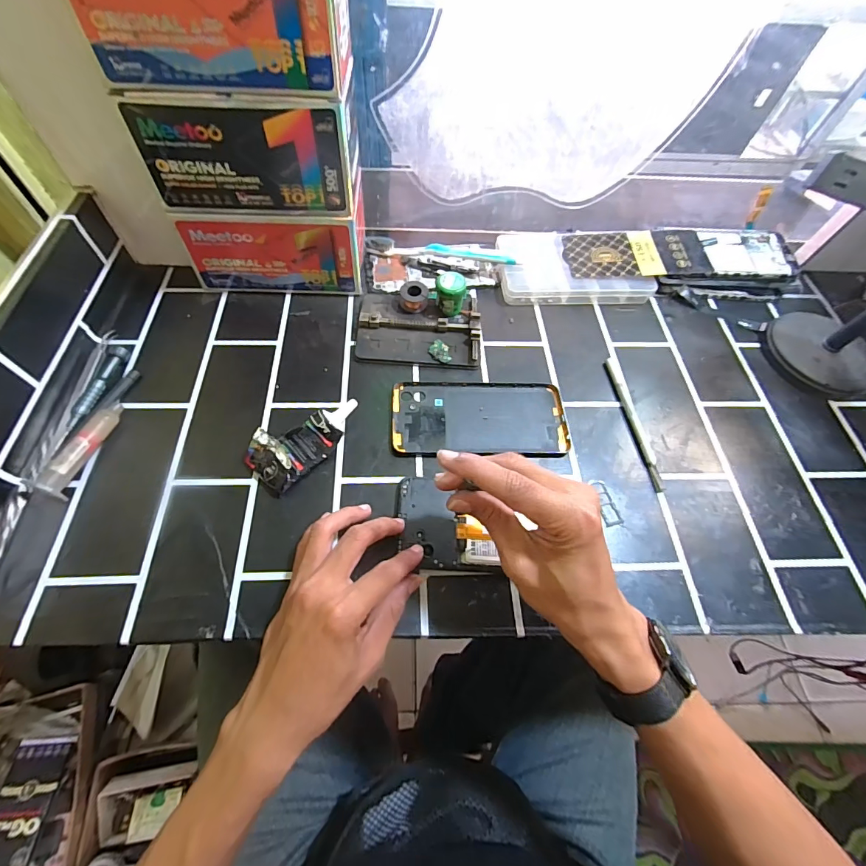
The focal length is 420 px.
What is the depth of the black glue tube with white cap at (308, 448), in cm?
36.7
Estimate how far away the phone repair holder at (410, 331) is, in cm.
44.5
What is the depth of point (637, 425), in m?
0.40
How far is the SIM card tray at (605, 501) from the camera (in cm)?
36.1
